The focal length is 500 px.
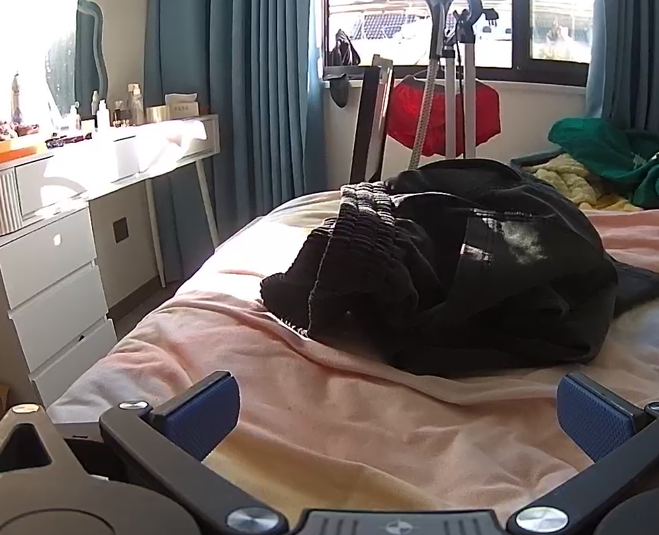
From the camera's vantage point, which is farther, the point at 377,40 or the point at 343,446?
the point at 377,40

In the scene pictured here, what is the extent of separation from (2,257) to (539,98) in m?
1.854

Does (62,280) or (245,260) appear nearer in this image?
(245,260)

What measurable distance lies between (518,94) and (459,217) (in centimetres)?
154.9

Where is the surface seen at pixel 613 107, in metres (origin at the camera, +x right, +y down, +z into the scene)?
(1.031, -0.598, 1.543)

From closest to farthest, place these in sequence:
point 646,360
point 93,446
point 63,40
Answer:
point 93,446
point 646,360
point 63,40

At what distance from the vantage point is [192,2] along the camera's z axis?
1.808 m

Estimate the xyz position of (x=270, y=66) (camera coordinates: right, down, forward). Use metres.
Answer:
(-0.251, -0.787, 1.838)

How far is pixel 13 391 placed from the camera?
3.502 feet

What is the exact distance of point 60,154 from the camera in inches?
43.48

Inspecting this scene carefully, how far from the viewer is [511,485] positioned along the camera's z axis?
0.265m

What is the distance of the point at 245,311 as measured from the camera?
0.479 m

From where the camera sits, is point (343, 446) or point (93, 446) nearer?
point (93, 446)

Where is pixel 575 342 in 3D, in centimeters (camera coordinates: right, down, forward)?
(20.4, 6.5, 37.4)

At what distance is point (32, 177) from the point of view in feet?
3.336

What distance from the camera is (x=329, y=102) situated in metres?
1.931

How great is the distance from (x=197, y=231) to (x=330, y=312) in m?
1.809

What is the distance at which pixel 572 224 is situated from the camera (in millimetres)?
456

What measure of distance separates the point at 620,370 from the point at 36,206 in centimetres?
119.9

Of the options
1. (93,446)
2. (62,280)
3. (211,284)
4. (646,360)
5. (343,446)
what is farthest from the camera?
(62,280)

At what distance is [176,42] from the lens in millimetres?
1891

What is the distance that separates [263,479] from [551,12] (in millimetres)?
2032

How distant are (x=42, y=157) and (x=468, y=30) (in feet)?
3.718
